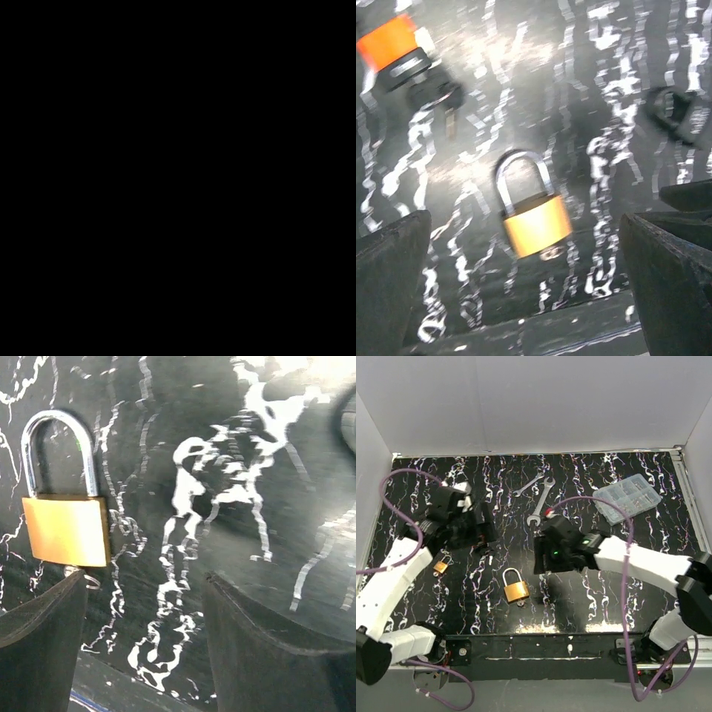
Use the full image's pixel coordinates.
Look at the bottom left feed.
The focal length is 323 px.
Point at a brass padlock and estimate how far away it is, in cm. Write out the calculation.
Position in the image: (67, 528)
Endpoints: (51, 409), (71, 565)
Size in pixels = sqrt((71 - 51)^2 + (565 - 409)^2) = 157 px
Physical size ≈ 11.0 cm
Distance = focal length * physical size / size in pixels = 323 * 11.0 / 157 = 22.6 cm
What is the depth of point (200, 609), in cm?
23.8
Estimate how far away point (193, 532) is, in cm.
21.6
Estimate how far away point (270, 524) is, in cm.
19.6
